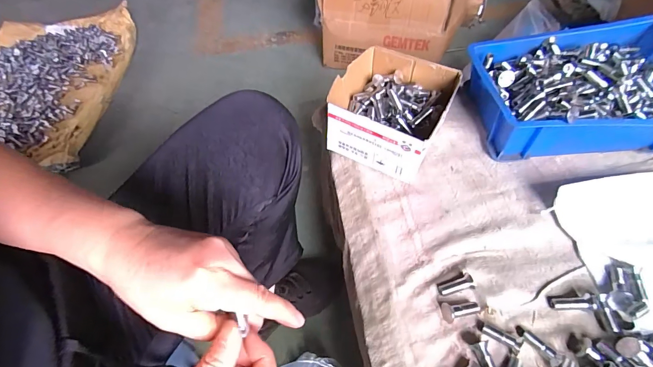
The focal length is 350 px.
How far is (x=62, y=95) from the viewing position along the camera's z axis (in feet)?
3.50

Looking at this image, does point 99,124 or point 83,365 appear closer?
point 83,365

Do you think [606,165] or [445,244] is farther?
[606,165]

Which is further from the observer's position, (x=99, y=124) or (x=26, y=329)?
(x=99, y=124)

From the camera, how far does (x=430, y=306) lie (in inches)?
14.23

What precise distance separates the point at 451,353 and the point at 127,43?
1.35 meters

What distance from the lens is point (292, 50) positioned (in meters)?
1.20

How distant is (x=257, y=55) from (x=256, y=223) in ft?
2.92

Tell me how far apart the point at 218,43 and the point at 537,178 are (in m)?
1.16

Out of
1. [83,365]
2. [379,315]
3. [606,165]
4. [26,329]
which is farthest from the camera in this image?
[606,165]

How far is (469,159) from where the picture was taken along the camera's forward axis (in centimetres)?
48.2

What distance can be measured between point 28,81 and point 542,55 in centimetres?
141.2

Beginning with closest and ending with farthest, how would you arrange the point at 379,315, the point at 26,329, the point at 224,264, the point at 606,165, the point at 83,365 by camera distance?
the point at 224,264
the point at 26,329
the point at 83,365
the point at 379,315
the point at 606,165

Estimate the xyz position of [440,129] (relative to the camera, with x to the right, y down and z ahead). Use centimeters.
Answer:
(16.9, -8.0, 51.7)

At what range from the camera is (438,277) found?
1.253 feet

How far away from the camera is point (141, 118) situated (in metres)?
1.00

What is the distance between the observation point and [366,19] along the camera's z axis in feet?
3.19

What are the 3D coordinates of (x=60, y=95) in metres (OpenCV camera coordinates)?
(-0.824, -0.273, 1.066)

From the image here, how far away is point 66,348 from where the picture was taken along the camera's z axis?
28.0cm

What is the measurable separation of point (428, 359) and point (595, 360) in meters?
0.15

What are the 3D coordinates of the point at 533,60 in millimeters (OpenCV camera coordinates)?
(292, -174, 492)

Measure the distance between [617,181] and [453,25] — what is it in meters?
0.70

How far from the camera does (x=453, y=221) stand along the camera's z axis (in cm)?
42.1
